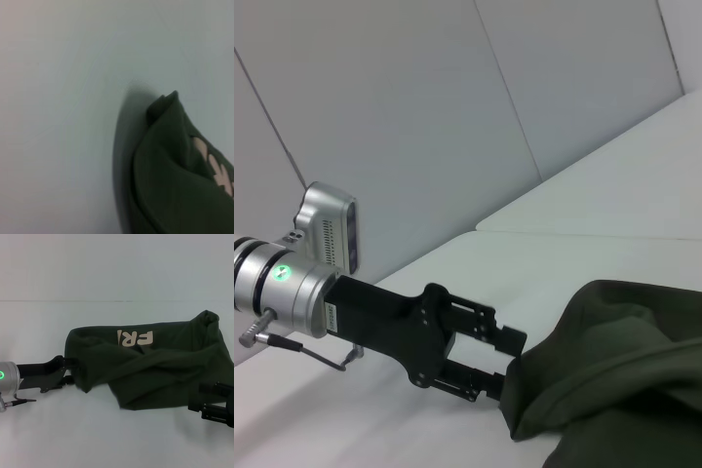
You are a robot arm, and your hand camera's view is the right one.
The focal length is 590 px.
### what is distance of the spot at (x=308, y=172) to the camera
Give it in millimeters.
About 834 millimeters from the camera.

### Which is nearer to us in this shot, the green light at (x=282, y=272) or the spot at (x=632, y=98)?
Should be the green light at (x=282, y=272).

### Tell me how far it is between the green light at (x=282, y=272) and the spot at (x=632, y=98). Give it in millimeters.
Roughly 893 millimeters.

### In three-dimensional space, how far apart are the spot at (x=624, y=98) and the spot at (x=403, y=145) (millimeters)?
It's about 480 millimeters.

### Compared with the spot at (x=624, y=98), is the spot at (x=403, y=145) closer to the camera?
yep

